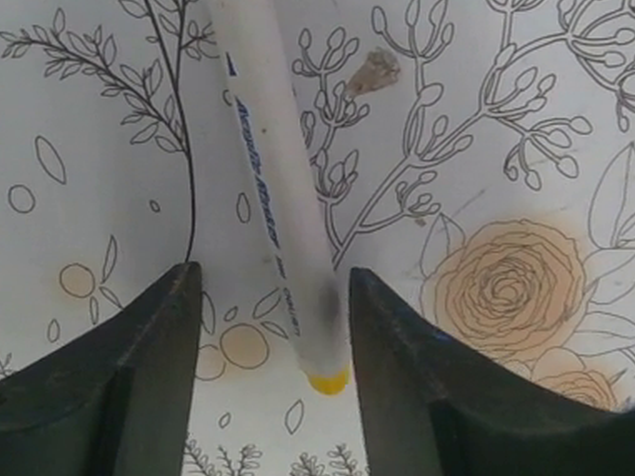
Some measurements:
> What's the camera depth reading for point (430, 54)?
5.5 in
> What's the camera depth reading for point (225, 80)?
5.3 in
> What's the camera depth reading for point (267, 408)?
6.6 in
